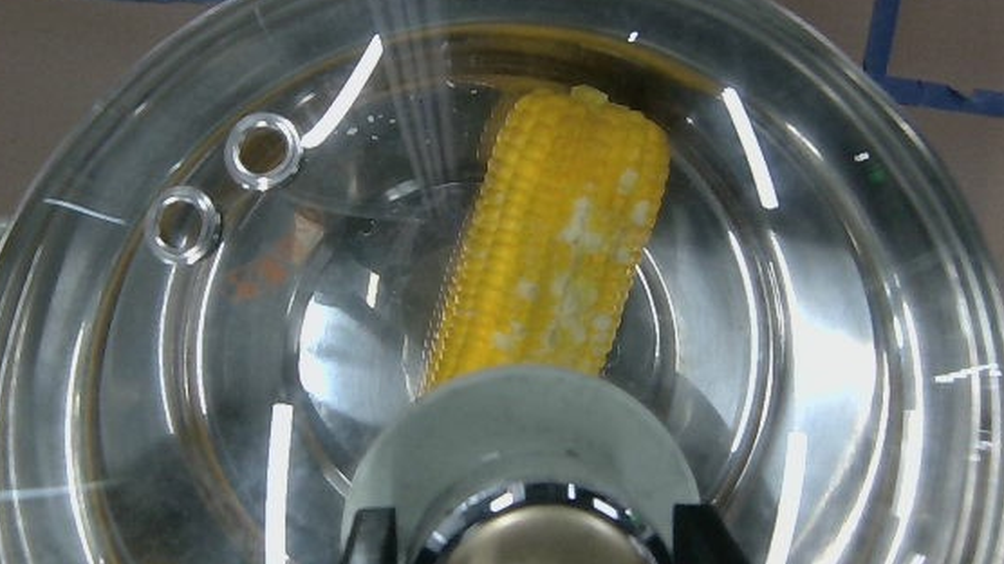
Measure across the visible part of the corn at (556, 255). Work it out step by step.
True size ≈ 5.0 cm
Edge pixels: (467, 225), (631, 281)
Size in pixels = √((631 − 467)² + (281 − 225)²) = 173 px
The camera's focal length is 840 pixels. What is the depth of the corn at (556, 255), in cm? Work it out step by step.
Distance from the camera = focal length × true size ÷ size in pixels = 840 × 5.0 ÷ 173 = 24.3 cm
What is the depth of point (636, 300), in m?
0.282
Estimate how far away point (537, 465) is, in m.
0.143
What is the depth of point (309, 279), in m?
0.277
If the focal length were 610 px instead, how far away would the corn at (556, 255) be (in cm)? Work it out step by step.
Distance from the camera = focal length × true size ÷ size in pixels = 610 × 5.0 ÷ 173 = 17.6 cm
